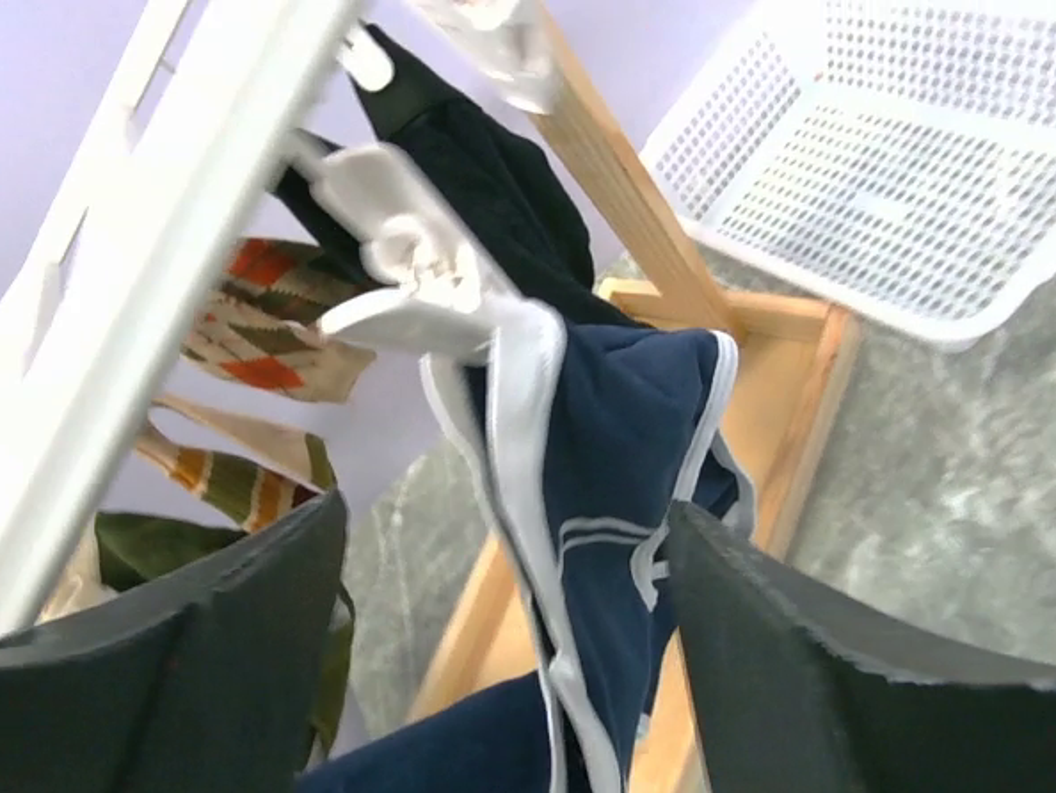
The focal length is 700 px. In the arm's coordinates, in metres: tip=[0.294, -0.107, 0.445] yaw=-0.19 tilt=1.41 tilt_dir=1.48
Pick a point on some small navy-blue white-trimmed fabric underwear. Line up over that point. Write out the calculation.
Small navy-blue white-trimmed fabric underwear: at (623, 463)
Spot straight below the gripper: (505, 513)
Offset right in the picture ~ 0.019 m
Offset up in the picture ~ 0.016 m
Picture right, in the arm's axes = (cos(yaw), sin(yaw)) = (cos(-0.19), sin(-0.19)) = (0.982, -0.189)
Picture up, in the arm's axes = (-sin(yaw), cos(yaw)) = (0.189, 0.982)
Move = offset right * picture right + offset up * picture up = 0.019 * (0.982, -0.189) + 0.016 * (0.189, 0.982) = (0.022, 0.012) m
Goal = tip + move = (0.294, -0.107) + (0.022, 0.012) = (0.316, -0.095) m
Length of the move = sqrt(0.022**2 + 0.012**2) = 0.025 m
Lined up before the move (within 0.02 m)? 0.025 >= 0.02, so no
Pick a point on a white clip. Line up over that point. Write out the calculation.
White clip: at (411, 267)
Spot straight below the gripper: (505, 513)
Offset right in the picture ~ 0.009 m, ignoring height (the point only appears left of the landing spot because of the viewpoint)
Offset up in the picture ~ 0.028 m
Picture right, in the arm's axes = (cos(yaw), sin(yaw)) = (cos(-0.19), sin(-0.19)) = (0.982, -0.189)
Picture up, in the arm's axes = (-sin(yaw), cos(yaw)) = (0.189, 0.982)
Move = offset right * picture right + offset up * picture up = 0.009 * (0.982, -0.189) + 0.028 * (0.189, 0.982) = (0.014, 0.026) m
Goal = tip + move = (0.294, -0.107) + (0.014, 0.026) = (0.308, -0.081) m
Length of the move = sqrt(0.014**2 + 0.026**2) = 0.030 m
Lined up before the move (within 0.02 m)? 0.030 >= 0.02, so no
